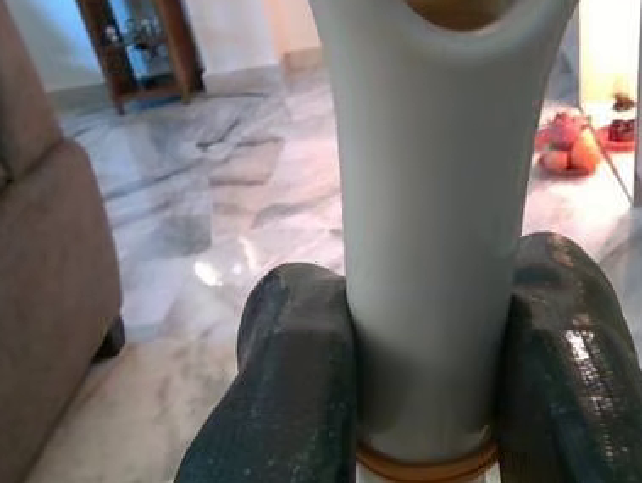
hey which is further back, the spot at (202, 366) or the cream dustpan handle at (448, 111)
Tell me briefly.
Probably the spot at (202, 366).
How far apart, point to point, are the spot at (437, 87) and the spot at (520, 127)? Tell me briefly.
Close to 1.1 cm.
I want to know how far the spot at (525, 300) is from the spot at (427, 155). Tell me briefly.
Straight line: 2.8 cm.
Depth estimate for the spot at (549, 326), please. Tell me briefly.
About 7.8 cm.
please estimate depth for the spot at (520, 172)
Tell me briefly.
The spot at (520, 172) sits about 7.2 cm away.
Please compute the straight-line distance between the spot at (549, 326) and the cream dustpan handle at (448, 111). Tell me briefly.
Roughly 3.0 cm in a straight line.
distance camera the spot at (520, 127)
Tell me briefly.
It's 6.8 cm away.
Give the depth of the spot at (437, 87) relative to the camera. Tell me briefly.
6.2 cm.
